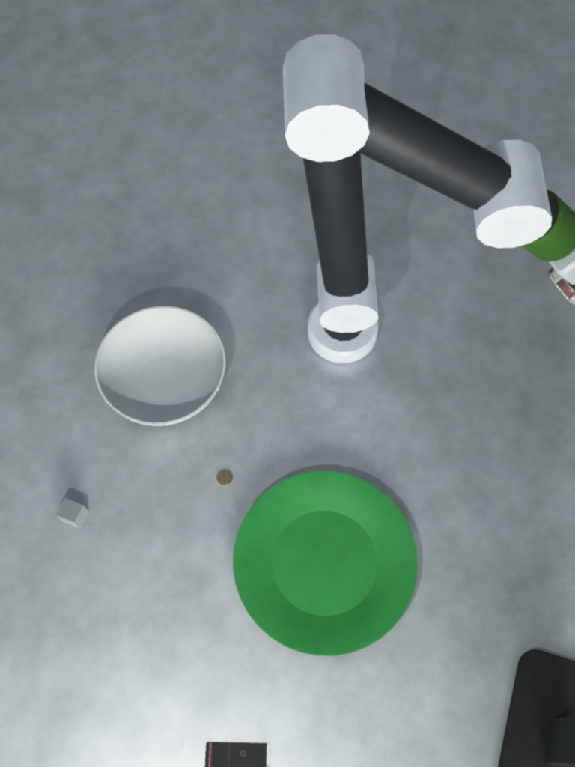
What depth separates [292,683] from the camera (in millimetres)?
1135

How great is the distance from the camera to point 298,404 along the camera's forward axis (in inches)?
51.21

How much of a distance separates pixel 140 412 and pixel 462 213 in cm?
64.9

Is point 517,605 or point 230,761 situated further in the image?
point 517,605

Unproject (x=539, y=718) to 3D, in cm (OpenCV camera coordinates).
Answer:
(33.5, 44.5, 110.7)

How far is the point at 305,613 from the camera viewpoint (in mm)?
1167

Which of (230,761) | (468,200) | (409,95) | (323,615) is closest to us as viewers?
(468,200)

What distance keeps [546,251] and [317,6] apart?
0.871 meters

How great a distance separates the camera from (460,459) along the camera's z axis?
4.144 feet

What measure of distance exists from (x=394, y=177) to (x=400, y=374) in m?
0.383

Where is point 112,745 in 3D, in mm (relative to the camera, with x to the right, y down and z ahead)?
(-232, 480, 1105)

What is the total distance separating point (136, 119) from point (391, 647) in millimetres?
1021

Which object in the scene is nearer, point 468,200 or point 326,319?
point 468,200

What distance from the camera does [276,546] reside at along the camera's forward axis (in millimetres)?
1207

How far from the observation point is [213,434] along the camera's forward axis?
1281 mm

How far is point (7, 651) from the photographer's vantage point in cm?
115.3

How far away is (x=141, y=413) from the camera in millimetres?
1276
